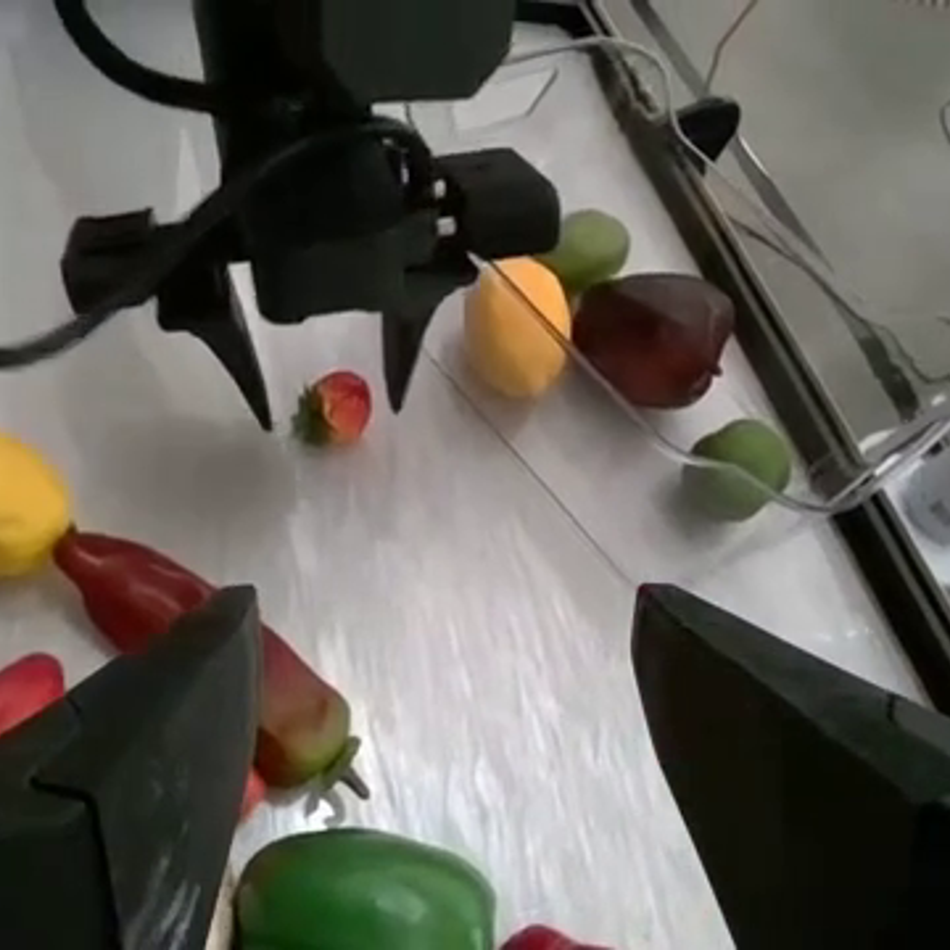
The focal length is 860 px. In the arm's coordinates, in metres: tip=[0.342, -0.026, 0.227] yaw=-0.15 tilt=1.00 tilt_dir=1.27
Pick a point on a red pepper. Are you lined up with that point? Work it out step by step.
Red pepper: pixel (138, 589)
Going straight down, the gripper lands at: (276, 880)
Error right in the image ~ -0.052 m
Error up in the image ~ 0.096 m
Image right, in the arm's axes = (cos(yaw), sin(yaw)) = (cos(-0.15), sin(-0.15)) = (0.989, -0.149)
Image up, in the arm's axes = (-sin(yaw), cos(yaw)) = (0.149, 0.989)
Move = error right * image right + error up * image up = -0.052 * (0.989, -0.149) + 0.096 * (0.149, 0.989) = (-0.037, 0.103) m
Target = tip + move = (0.342, -0.026) + (-0.037, 0.103) = (0.305, 0.077) m
Length of the move = sqrt((-0.037)**2 + 0.103**2) = 0.109 m
Lined up (within 0.02 m)? 0.109 >= 0.02, so no
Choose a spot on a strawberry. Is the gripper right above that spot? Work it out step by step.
Strawberry: pixel (333, 418)
Going straight down, the gripper lands at: (276, 880)
Error right in the image ~ 0.017 m
Error up in the image ~ 0.194 m
Image right, in the arm's axes = (cos(yaw), sin(yaw)) = (cos(-0.15), sin(-0.15)) = (0.989, -0.149)
Image up, in the arm's axes = (-sin(yaw), cos(yaw)) = (0.149, 0.989)
Move = error right * image right + error up * image up = 0.017 * (0.989, -0.149) + 0.194 * (0.149, 0.989) = (0.046, 0.189) m
Target = tip + move = (0.342, -0.026) + (0.046, 0.189) = (0.388, 0.163) m
Length of the move = sqrt(0.046**2 + 0.189**2) = 0.195 m
Lined up (within 0.02 m)? 0.195 >= 0.02, so no
